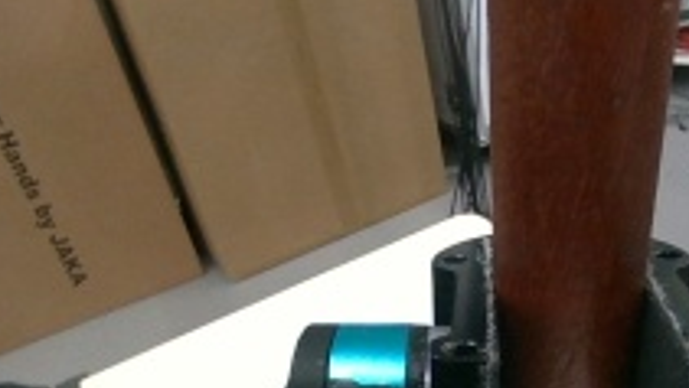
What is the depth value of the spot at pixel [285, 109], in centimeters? 198
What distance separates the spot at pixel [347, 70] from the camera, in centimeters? 202
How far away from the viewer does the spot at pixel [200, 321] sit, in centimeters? 193
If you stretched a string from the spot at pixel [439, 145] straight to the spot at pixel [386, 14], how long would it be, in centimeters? 43
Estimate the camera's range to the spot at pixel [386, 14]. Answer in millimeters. 2019
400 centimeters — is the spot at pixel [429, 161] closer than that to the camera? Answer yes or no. Yes.
